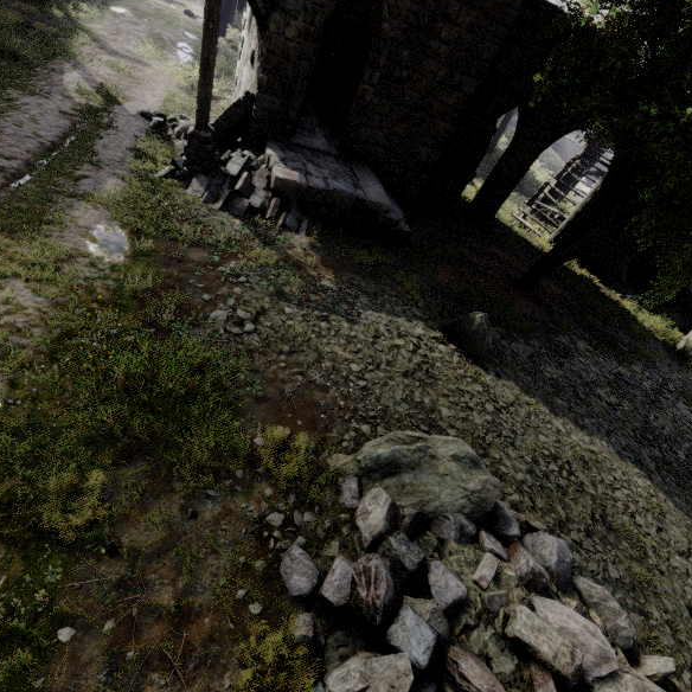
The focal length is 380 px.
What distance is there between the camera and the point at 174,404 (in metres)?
5.02

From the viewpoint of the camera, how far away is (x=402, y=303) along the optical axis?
928 centimetres

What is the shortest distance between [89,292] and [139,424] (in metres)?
2.89

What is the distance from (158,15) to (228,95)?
33.2ft

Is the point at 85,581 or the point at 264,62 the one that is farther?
the point at 264,62

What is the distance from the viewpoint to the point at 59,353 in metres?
4.84

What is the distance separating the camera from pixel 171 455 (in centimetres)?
437

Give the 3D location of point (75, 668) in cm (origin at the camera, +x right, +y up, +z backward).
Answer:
(-220, -262, -297)

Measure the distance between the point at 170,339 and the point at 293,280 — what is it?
318 centimetres

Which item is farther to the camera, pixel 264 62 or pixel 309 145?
pixel 309 145

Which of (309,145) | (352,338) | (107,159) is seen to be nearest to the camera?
(352,338)

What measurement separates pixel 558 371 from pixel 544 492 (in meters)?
4.49

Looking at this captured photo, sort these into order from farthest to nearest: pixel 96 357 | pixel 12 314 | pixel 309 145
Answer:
1. pixel 309 145
2. pixel 12 314
3. pixel 96 357

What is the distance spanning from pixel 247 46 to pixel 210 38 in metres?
5.54

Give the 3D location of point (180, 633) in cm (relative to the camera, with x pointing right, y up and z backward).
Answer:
(-151, -262, -337)

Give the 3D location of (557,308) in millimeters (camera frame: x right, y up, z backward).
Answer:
(7250, 1270, -13312)

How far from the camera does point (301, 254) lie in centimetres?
887

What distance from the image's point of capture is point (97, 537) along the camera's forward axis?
3.62m

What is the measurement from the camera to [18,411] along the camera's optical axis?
161 inches

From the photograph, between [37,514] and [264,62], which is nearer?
[37,514]

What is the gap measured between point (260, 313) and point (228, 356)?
1.32 meters

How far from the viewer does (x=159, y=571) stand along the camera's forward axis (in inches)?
143

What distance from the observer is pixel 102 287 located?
5973mm
